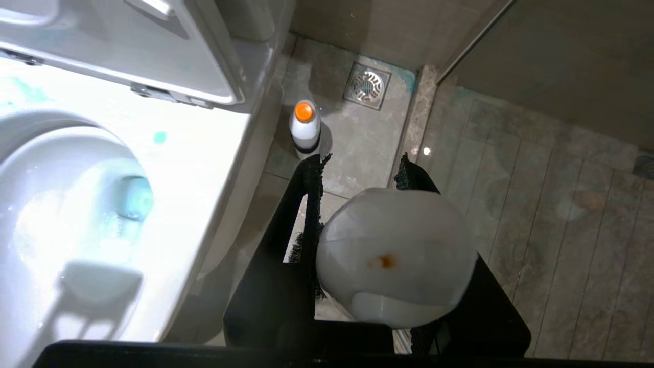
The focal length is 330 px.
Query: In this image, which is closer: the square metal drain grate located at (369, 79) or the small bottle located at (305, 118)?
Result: The small bottle
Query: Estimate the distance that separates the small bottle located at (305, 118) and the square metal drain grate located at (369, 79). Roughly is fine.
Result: Approx. 35 centimeters
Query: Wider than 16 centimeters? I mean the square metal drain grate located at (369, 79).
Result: No
